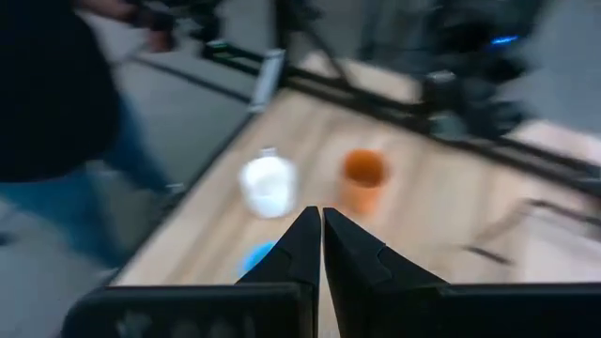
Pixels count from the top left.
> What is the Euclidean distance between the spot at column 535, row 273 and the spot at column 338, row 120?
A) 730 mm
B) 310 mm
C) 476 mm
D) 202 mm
C)
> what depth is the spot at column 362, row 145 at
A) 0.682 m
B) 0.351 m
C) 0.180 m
A)
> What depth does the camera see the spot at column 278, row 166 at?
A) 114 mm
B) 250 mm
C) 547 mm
C)
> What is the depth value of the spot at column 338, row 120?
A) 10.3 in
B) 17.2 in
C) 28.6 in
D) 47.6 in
C)
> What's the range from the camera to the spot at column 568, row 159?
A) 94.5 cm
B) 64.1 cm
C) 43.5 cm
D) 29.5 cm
B)
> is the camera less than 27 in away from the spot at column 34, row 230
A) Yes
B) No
B)
